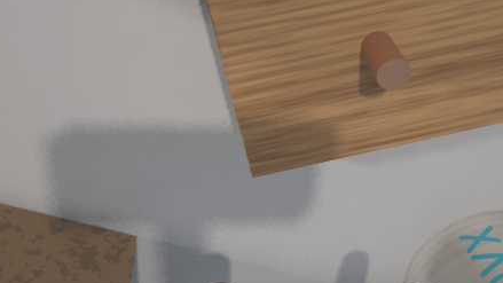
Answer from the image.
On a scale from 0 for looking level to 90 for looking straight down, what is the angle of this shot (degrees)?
53 deg
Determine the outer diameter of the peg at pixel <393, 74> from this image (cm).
0.9 centimeters
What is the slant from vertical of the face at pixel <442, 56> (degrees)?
90 deg
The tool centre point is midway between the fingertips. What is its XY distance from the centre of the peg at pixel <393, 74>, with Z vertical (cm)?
6.7 centimeters
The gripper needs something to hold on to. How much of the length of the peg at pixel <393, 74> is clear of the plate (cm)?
1.6 centimeters
